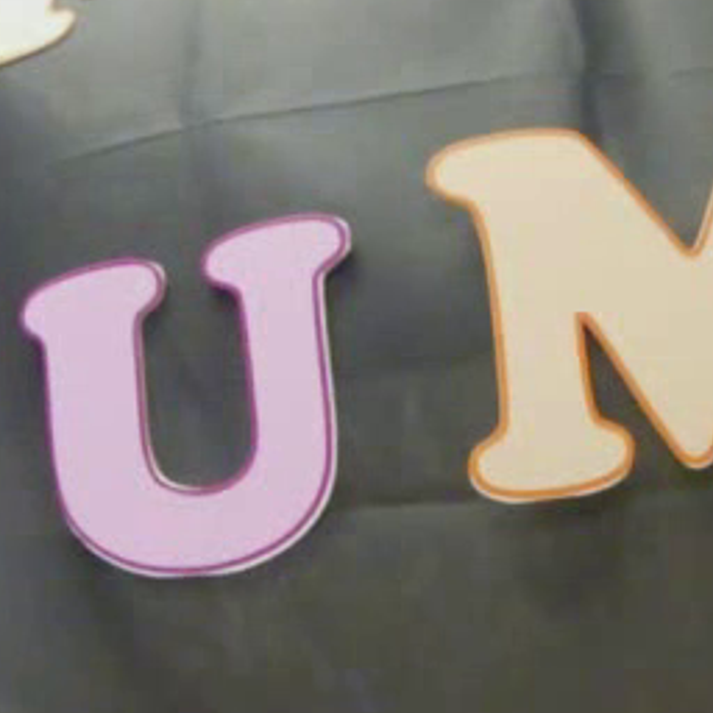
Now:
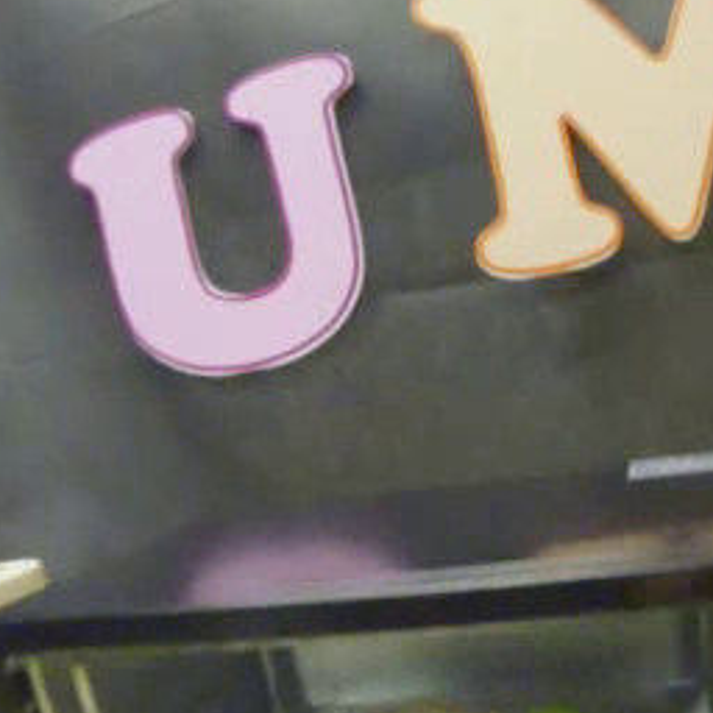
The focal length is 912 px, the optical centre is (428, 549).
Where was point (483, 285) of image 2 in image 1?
[471, 505]
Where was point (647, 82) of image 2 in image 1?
[676, 280]
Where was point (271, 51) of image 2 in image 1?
[263, 206]
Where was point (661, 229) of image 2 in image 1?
[676, 454]
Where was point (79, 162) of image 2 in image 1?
[34, 309]
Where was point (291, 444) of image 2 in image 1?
[232, 665]
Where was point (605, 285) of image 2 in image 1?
[607, 513]
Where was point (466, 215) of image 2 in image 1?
[461, 422]
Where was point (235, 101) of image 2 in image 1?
[215, 261]
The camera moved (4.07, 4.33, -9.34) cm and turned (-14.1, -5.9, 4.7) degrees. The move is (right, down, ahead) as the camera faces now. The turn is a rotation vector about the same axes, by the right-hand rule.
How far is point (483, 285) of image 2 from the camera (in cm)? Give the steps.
Match in image 1: (471, 505)
Lens distortion: too large to triangulate
Depth ≈ 70.8 cm
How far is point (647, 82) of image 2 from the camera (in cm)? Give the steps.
Match in image 1: (676, 280)
Lens distortion: too large to triangulate
Depth ≈ 61.9 cm
